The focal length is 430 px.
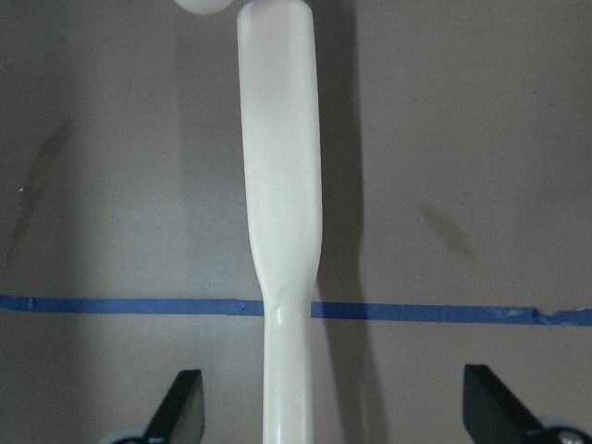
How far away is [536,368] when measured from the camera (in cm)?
24.3

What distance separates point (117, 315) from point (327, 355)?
0.457ft

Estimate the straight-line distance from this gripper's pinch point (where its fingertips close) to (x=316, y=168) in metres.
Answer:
0.099

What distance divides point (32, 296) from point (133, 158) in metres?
0.118

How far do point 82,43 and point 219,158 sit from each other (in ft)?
0.398

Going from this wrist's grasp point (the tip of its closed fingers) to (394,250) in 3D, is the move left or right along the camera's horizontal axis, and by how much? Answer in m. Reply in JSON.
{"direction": "right", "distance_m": 0.045}

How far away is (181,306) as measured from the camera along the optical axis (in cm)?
27.4

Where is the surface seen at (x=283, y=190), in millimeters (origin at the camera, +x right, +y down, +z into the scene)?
(-7, -16, 210)

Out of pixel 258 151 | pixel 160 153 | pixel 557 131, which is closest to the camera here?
pixel 258 151

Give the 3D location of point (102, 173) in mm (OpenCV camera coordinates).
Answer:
(-128, -32, 281)

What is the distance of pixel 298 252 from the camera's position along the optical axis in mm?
209

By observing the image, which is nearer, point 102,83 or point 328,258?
point 328,258

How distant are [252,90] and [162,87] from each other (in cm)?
9.5

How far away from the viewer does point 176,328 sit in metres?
0.275

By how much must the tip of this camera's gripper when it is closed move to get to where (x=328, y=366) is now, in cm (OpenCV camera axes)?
(0.7, 3.0, 10.0)

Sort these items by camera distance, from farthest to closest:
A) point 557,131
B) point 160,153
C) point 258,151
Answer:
1. point 160,153
2. point 557,131
3. point 258,151

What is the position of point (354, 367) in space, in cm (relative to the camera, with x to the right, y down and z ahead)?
(3.4, 8.7, 25.8)

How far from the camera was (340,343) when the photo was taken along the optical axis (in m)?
0.259

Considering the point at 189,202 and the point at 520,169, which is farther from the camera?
the point at 189,202

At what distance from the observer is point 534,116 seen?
24.1 centimetres

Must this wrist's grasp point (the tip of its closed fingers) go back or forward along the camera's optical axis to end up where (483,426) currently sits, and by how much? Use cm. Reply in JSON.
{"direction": "back", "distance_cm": 3.0}

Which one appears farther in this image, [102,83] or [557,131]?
[102,83]

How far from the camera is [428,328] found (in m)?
0.252

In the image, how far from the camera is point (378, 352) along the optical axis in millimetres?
256

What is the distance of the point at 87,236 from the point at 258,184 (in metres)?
0.142

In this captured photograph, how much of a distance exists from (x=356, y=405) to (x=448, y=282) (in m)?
0.092

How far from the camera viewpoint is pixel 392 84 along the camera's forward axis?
252 mm
